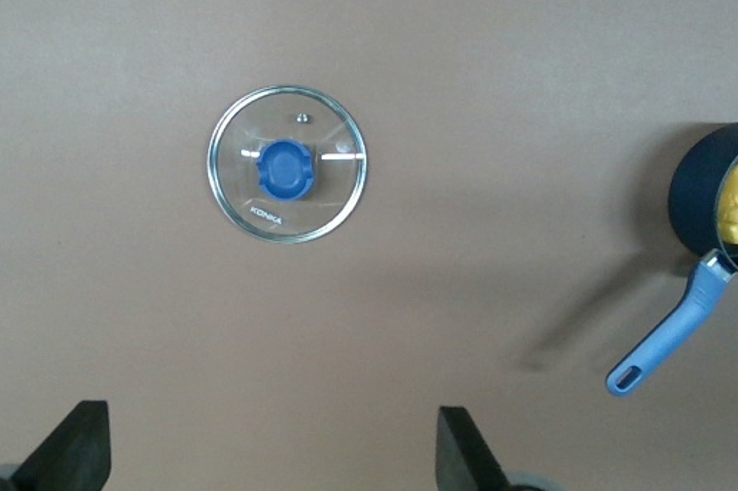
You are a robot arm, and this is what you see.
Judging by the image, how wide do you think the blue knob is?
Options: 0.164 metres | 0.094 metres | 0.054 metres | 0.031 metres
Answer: 0.054 metres
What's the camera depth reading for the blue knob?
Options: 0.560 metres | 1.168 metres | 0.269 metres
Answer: 0.560 metres
